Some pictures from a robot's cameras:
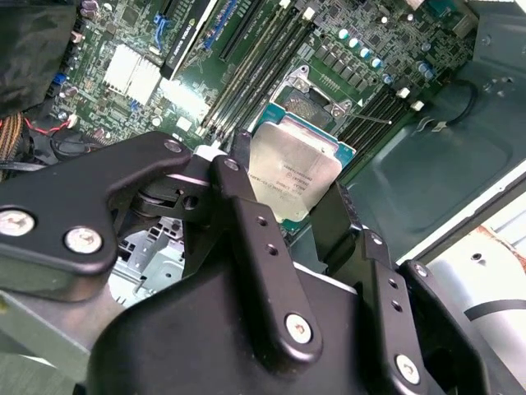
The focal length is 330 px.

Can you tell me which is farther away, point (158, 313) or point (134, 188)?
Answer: It would be point (134, 188).
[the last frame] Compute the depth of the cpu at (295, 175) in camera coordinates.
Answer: I'd say 151 millimetres.
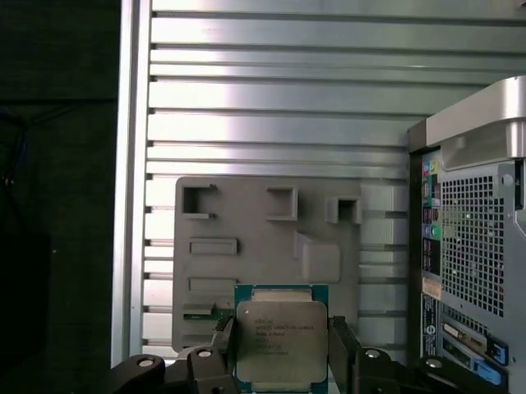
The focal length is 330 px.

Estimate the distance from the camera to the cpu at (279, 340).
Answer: The camera is 152 millimetres from the cpu at (279, 340).
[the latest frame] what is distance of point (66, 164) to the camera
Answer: Close to 1227 millimetres.
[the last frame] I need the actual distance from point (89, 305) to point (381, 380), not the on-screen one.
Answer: ~1353 millimetres
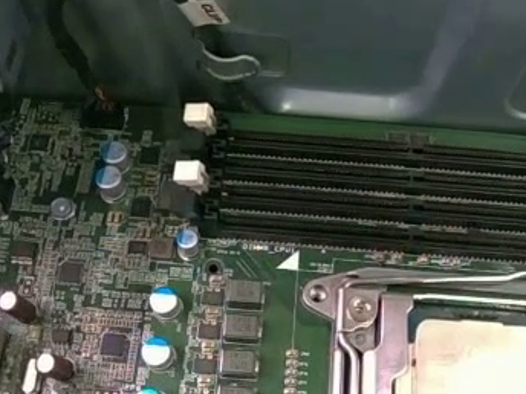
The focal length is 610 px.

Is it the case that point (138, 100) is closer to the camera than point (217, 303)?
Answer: Nope.
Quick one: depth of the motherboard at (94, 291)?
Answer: 182 millimetres.
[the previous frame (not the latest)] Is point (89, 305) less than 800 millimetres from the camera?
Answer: Nope.
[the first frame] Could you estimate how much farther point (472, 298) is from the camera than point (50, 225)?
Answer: Depth difference is 313 millimetres.
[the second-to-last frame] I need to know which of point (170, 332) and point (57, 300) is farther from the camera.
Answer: Looks like point (57, 300).
